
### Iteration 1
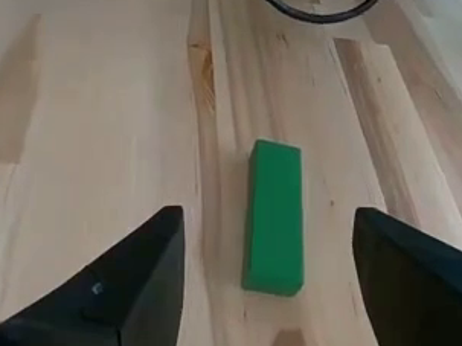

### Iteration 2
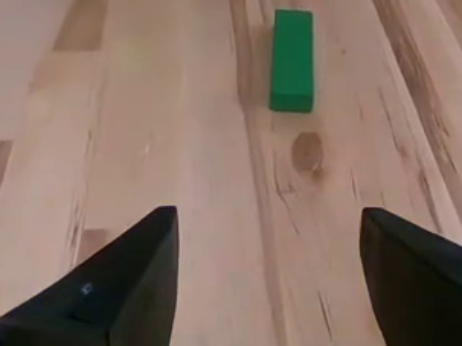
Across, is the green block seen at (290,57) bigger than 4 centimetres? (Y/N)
N
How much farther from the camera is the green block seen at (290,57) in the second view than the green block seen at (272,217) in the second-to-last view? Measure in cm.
6.3 centimetres
